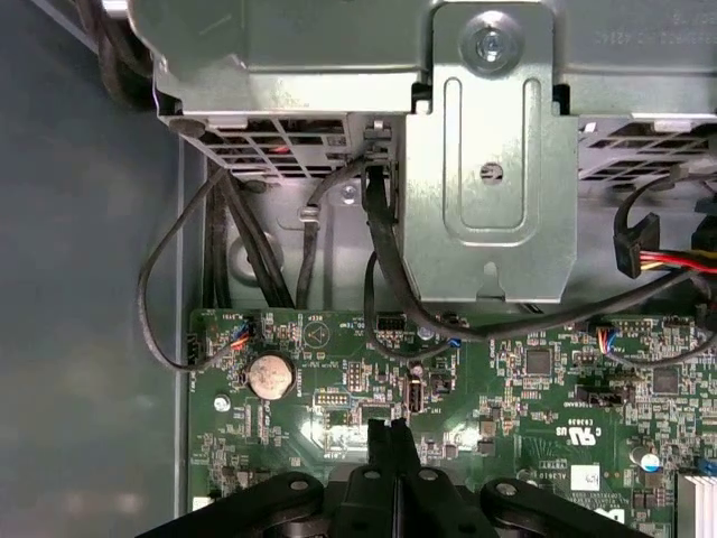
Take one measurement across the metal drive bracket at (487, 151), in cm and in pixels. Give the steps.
True span ≈ 4.8 cm
Opposite edges: (406, 151), (576, 153)
Apparent span = √((576 − 406)² + (153 − 151)²) = 170 px
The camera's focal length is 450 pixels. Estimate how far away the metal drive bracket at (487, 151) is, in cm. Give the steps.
Distance = focal length × true span ÷ apparent span = 450 × 4.8 ÷ 170 = 12.7 cm
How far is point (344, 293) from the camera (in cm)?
22.4
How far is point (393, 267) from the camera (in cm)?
13.4
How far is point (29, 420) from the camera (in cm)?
11.7
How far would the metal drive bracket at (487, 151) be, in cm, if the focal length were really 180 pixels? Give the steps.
Distance = focal length × true span ÷ apparent span = 180 × 4.8 ÷ 170 = 5.1 cm
